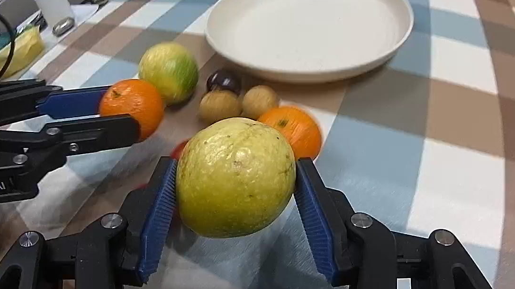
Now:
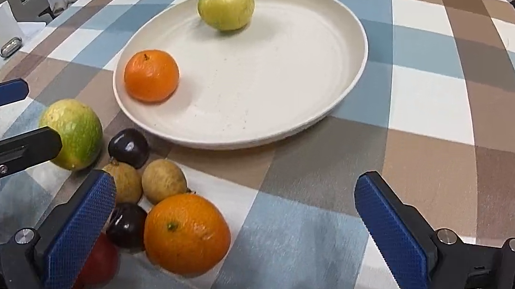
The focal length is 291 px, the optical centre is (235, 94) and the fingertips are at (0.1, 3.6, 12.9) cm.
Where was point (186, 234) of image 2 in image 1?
[293, 129]
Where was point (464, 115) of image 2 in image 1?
[489, 73]
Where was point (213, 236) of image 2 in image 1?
[313, 133]
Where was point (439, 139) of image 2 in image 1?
[471, 88]
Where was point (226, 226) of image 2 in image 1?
[319, 130]
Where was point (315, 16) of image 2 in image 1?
out of view
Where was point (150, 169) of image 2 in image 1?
[251, 92]
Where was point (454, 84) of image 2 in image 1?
[481, 51]
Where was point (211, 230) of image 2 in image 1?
[310, 129]
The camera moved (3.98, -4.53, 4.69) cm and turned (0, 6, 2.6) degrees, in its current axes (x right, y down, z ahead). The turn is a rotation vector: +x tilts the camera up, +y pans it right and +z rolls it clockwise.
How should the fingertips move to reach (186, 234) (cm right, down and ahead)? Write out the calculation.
In image 1: (293, 129)
Lens distortion: too large to triangulate
Depth by eye ≈ 12.1 cm
Right of the camera ≈ -2.2 cm
Down from the camera ≈ 6.4 cm
From the fingertips = (right, down, depth) - fingertips = (-2.2, 6.4, 12.1) - (0.1, 3.6, 12.9) = (-2.3, 2.8, -0.8) cm
Between the fingers? no
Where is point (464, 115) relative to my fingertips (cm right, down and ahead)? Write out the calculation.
In image 1: (489, 73)
Lens distortion: too large to triangulate
Depth by eye ≈ 17.0 cm
Right of the camera ≈ 17.3 cm
Down from the camera ≈ 1.6 cm
From the fingertips = (right, down, depth) - fingertips = (17.3, 1.6, 17.0) - (0.1, 3.6, 12.9) = (17.2, -2.0, 4.1) cm
Between the fingers? no
